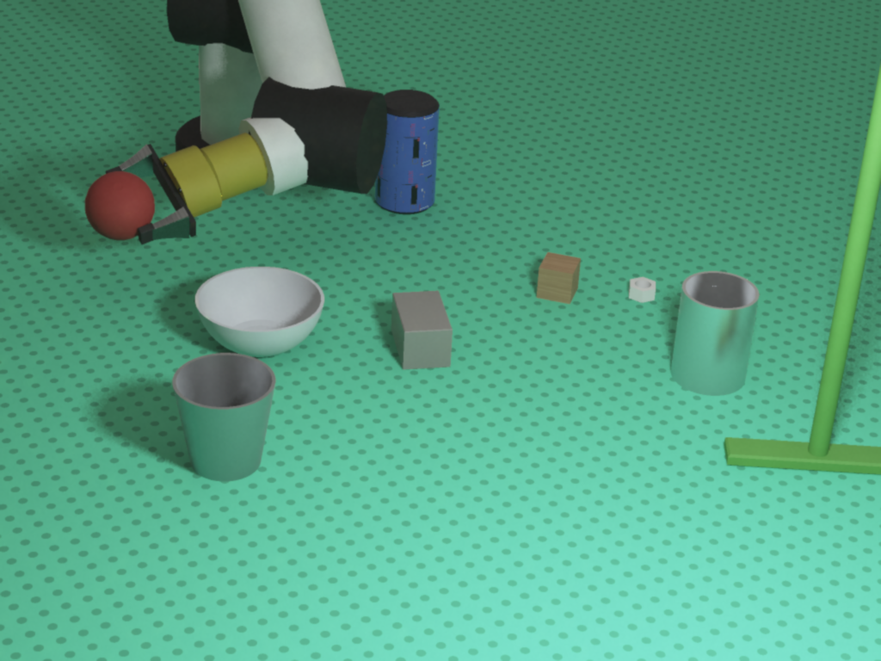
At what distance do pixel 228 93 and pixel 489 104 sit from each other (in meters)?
0.387

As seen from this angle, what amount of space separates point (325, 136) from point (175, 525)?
18.43 inches

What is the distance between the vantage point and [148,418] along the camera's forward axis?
1.570 meters

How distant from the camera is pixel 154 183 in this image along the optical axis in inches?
77.10

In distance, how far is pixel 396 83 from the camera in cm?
222.2

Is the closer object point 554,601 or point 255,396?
point 554,601

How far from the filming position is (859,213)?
1.423 metres

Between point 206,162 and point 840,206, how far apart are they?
72.8 centimetres

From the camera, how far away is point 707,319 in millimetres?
1604

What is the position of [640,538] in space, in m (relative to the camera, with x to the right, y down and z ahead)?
(0.165, 0.171, 1.456)

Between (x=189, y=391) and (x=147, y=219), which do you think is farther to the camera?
(x=147, y=219)

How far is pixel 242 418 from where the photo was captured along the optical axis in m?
1.455

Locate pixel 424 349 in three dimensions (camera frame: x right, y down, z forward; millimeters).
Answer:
(-15, 18, 1649)

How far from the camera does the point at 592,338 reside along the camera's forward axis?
172.1 centimetres

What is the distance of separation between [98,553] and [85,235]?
53.3cm

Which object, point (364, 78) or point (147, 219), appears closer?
point (147, 219)

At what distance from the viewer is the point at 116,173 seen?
1.702 m
